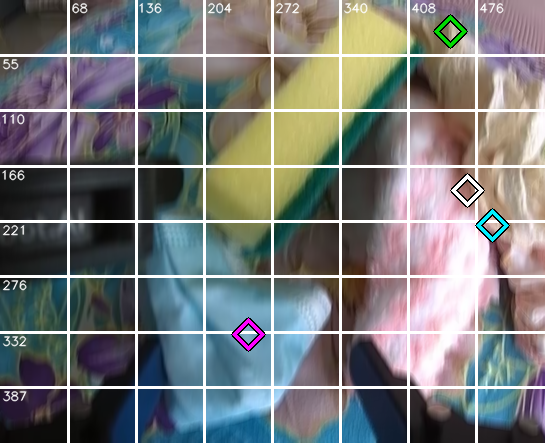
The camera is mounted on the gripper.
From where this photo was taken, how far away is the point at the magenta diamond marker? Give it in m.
0.104 m
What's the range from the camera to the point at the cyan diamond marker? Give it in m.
0.104 m
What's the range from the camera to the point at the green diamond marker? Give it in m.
0.112 m
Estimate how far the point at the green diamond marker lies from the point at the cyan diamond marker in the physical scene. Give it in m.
0.082 m
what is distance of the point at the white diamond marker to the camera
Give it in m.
0.109 m
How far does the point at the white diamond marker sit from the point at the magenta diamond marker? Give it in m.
0.094 m
